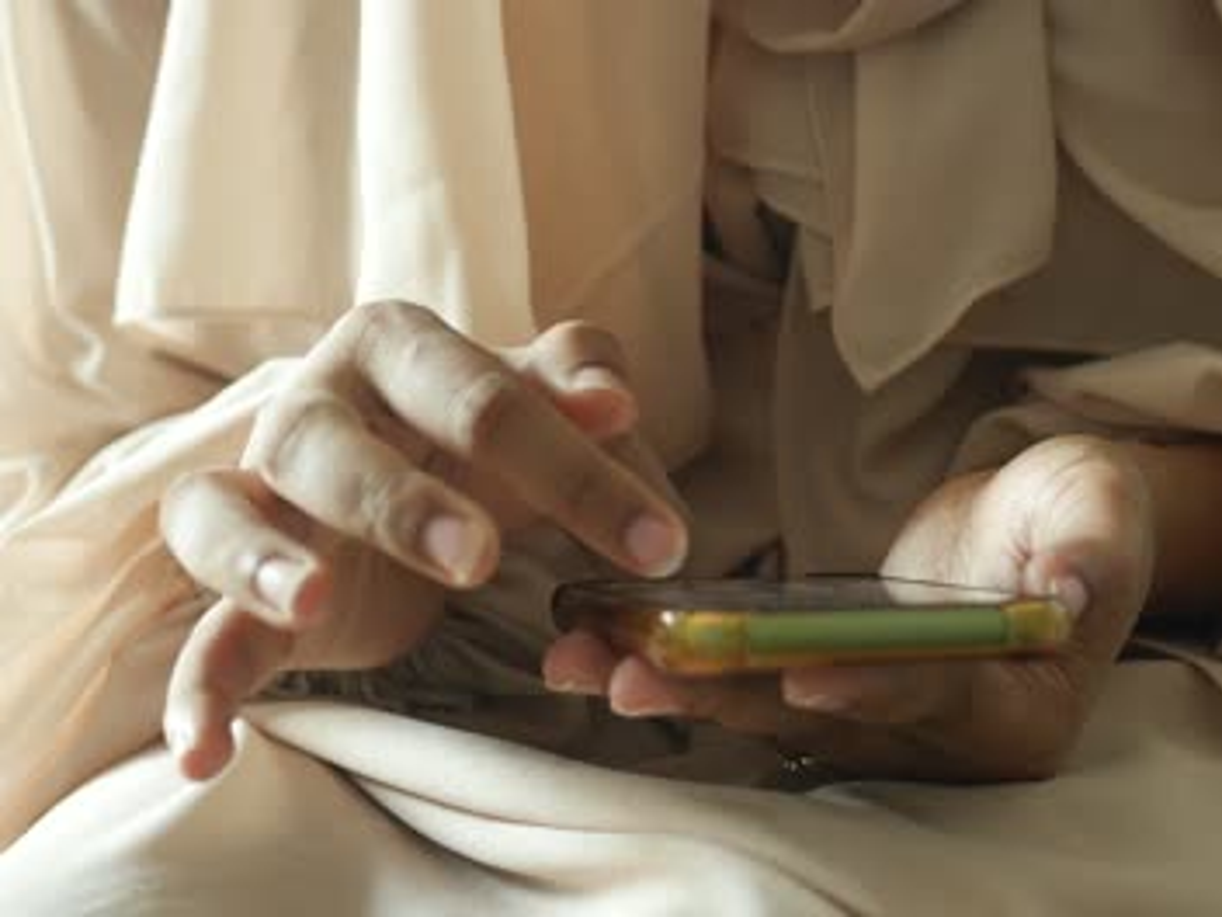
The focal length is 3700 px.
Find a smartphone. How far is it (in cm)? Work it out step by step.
Pixel: (810, 620)
Opposite edges: (560, 620), (1067, 626)
Span in the image = √((1067 − 560)² + (626 − 620)²) = 507 px
Real span ≈ 14.5 cm
Depth = focal length × real span ÷ span in the image = 3700 × 14.5 ÷ 507 = 105.8 cm
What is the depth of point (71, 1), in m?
1.367
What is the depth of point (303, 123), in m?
1.331
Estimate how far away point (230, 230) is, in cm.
131.8
